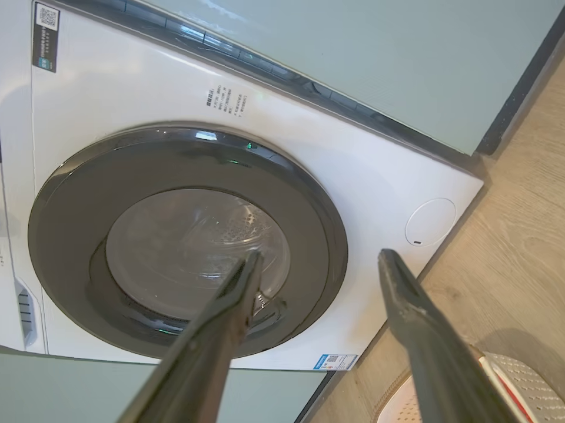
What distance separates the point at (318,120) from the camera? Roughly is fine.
43 cm
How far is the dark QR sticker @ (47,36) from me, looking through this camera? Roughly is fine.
36 cm
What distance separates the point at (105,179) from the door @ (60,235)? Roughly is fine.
12 cm
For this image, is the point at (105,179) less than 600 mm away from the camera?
yes
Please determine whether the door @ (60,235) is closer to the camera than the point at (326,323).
yes
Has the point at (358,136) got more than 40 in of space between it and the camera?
no
